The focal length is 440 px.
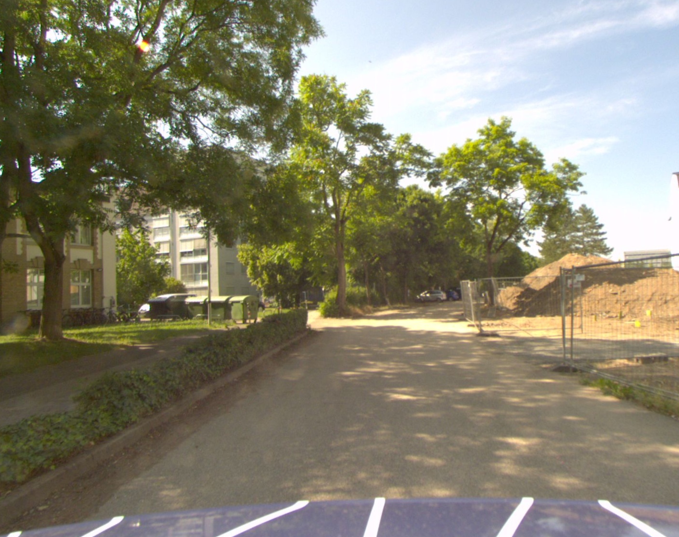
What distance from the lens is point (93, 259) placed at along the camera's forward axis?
89.8 ft

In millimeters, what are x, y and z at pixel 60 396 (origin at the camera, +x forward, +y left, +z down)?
(7328, 4356, 2024)

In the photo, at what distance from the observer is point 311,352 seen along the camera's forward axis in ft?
40.8

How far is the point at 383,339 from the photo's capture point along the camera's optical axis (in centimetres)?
1539

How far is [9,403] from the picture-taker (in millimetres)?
7035

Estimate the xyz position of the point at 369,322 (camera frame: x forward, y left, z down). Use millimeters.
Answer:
(23086, -1724, 2873)

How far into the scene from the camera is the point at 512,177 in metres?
23.2

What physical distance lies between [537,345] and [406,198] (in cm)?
2697

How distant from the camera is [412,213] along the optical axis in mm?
36431

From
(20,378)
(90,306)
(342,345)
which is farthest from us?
(90,306)

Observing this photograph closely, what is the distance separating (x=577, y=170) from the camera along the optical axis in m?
23.8

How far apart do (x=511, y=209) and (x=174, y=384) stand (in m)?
24.4

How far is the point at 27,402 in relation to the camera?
702 cm

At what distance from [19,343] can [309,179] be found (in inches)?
537

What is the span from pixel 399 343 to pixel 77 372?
342 inches

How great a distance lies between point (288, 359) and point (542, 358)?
254 inches

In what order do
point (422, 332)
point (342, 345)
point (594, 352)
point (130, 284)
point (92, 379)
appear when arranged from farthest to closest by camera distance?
point (130, 284) → point (422, 332) → point (342, 345) → point (594, 352) → point (92, 379)

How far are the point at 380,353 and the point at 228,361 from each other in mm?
5142

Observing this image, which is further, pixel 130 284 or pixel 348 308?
pixel 130 284

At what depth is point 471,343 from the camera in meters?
13.6

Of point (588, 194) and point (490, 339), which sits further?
point (588, 194)

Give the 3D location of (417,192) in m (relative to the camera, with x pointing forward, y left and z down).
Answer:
(37.95, -7.04, -6.61)
